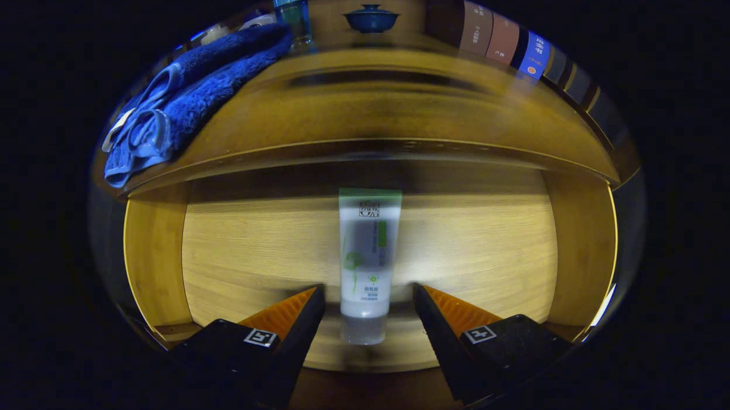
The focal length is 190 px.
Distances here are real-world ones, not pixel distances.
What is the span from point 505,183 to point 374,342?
232mm

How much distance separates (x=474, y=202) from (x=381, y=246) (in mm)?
111

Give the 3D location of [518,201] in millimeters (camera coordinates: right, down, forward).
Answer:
(177, -7, 170)

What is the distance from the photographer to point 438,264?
0.512ft

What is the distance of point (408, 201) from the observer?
6.94 inches

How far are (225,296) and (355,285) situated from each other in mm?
162

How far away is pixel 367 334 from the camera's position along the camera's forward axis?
4.83 inches

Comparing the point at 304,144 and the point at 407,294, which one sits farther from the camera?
the point at 407,294

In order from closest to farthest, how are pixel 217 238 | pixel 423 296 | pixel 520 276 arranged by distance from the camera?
pixel 423 296 → pixel 520 276 → pixel 217 238

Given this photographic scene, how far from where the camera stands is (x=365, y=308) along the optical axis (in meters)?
0.129

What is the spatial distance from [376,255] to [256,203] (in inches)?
5.51

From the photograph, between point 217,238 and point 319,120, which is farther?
point 217,238

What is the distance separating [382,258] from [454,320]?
74 millimetres

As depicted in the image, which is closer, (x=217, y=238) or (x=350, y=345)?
(x=350, y=345)

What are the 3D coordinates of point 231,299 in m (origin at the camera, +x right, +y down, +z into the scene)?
(-0.151, 0.118, 0.151)

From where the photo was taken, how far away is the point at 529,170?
0.592 feet

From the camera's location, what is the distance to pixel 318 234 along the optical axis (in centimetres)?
17.1

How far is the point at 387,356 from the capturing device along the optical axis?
13.2 cm

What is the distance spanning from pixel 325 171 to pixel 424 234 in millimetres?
118

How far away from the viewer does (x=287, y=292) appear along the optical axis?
154mm

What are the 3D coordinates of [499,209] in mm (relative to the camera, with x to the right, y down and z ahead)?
(144, 4, 169)

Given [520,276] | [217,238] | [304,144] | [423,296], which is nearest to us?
[304,144]

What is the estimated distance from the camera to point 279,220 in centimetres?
17.7
